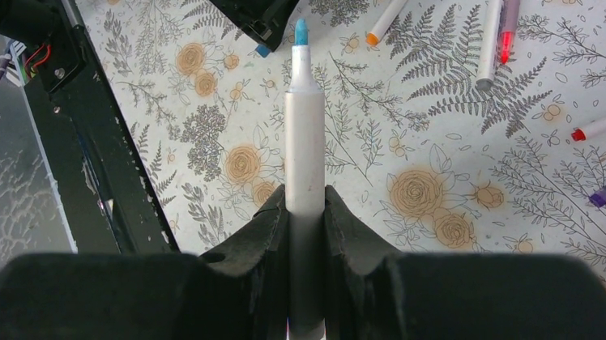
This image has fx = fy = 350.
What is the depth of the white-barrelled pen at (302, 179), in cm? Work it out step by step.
Physical span ≈ 1.2 cm
Opposite edges: (286, 179), (324, 179)
Span in the image = 324 − 286 = 38 px
Depth = focal length × physical span / span in the image = 350 × 1.2 / 38 = 11.1 cm
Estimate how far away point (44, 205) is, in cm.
44.6
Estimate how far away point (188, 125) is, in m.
0.391
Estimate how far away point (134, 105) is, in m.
0.424
